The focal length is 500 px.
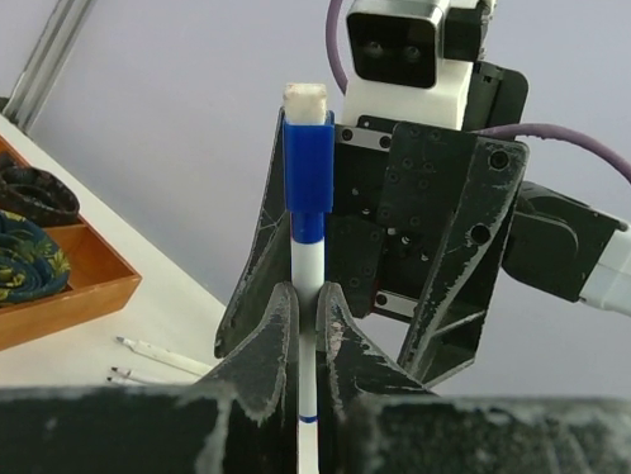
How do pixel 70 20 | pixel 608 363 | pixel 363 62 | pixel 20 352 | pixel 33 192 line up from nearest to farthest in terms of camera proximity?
pixel 363 62 < pixel 20 352 < pixel 33 192 < pixel 608 363 < pixel 70 20

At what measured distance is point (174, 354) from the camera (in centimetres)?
52.8

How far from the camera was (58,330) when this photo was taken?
45.7 centimetres

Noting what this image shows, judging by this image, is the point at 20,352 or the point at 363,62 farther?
the point at 20,352

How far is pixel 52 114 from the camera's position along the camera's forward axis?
0.780m

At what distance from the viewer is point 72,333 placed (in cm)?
46.8

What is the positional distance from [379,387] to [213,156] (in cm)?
68.3

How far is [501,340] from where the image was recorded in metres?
0.659

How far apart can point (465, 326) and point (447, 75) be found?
0.384 feet

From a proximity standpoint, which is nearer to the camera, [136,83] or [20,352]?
[20,352]

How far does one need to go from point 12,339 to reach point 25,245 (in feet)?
0.286

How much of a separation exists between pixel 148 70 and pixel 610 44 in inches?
24.07

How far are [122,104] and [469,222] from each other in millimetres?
681

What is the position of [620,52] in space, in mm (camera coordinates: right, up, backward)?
(354, 214, -563)

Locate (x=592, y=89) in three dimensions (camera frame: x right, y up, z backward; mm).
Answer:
(328, 175, -577)

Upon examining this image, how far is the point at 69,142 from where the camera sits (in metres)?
0.782

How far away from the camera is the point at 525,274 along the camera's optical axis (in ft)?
0.957

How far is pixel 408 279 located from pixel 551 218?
0.101 m

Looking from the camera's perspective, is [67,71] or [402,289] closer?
[402,289]

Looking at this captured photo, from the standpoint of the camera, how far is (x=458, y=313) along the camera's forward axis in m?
0.215

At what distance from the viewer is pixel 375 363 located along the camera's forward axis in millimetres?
88

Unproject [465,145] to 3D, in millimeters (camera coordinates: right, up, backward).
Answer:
(66, 40, -216)

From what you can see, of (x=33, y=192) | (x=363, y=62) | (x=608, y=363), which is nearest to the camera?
(x=363, y=62)
